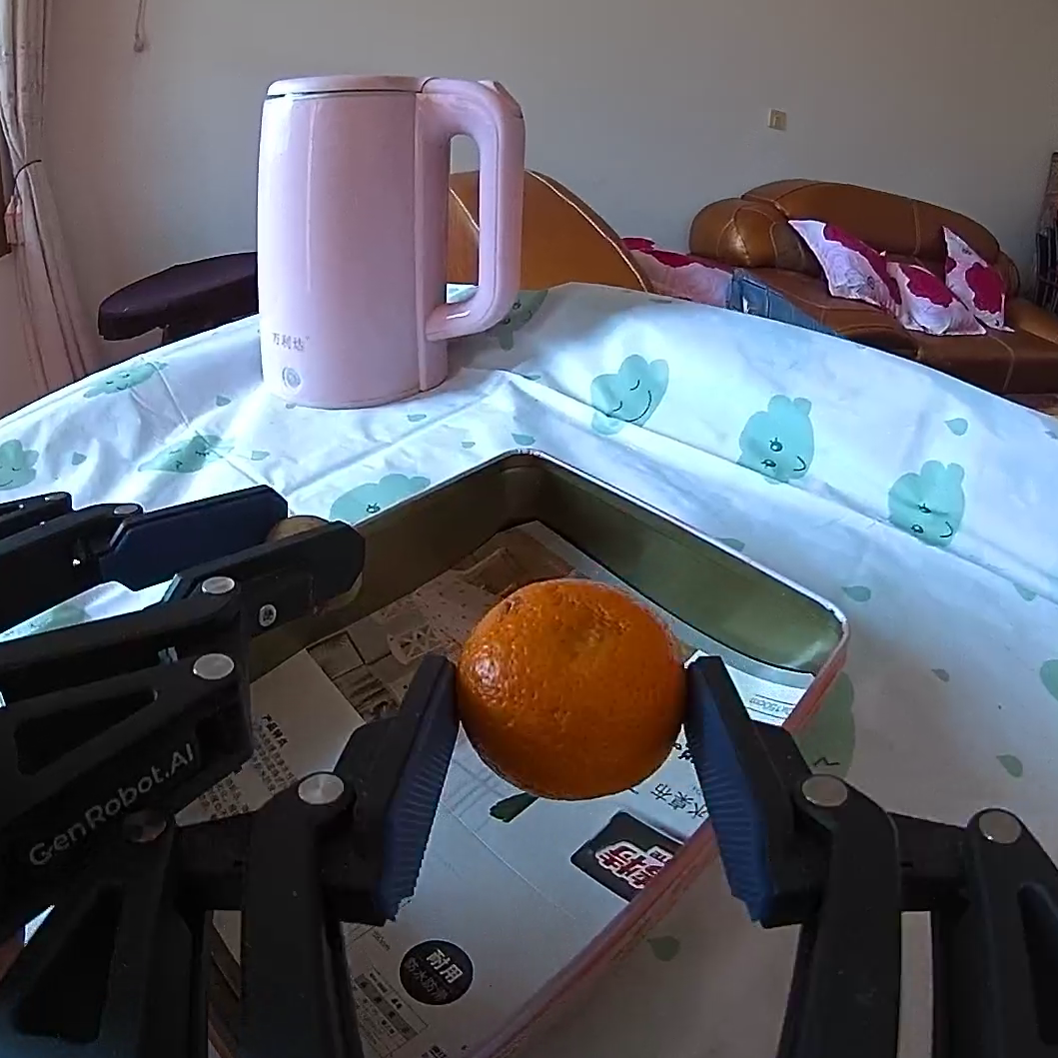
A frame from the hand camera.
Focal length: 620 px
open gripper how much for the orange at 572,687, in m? 0.043 m
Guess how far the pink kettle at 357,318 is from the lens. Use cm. 35.4 cm
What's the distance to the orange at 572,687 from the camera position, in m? 0.105 m
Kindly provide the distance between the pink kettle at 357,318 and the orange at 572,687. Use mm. 320 mm
